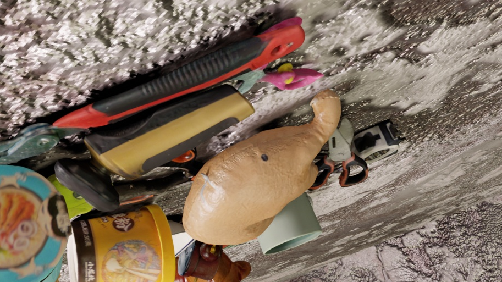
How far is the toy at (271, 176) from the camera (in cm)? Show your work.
Opposite edges: (191, 236), (338, 96)
Real span parallel to the image plane ≈ 21.5 cm
Span in the image = √((338 − 191)² + (236 − 96)²) = 203 px
Focal length ≈ 500 px
Distance from the camera = focal length × real span ÷ span in the image = 500 × 21.5 ÷ 203 = 53.0 cm
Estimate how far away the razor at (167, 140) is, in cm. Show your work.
Opposite edges: (75, 192), (229, 84)
Real span parallel to the image plane ≈ 15.3 cm
Span in the image = √((229 − 75)² + (192 − 84)²) = 188 px
Distance from the camera = focal length × real span ÷ span in the image = 500 × 15.3 ÷ 188 = 40.7 cm
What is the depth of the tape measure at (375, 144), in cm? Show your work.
Opposite edges: (358, 156), (404, 137)
Real span parallel to the image plane ≈ 6.7 cm
Span in the image = √((404 − 358)² + (156 − 137)²) = 50 px
Distance from the camera = focal length × real span ÷ span in the image = 500 × 6.7 ÷ 50 = 67.0 cm
